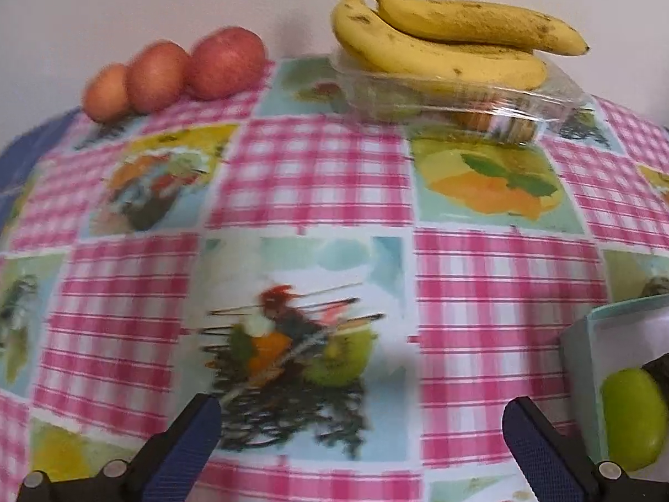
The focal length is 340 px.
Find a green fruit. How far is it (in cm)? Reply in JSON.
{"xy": [346, 356], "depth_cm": 15.8}
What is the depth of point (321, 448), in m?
0.140
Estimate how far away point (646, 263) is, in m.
0.173
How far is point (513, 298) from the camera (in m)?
0.167
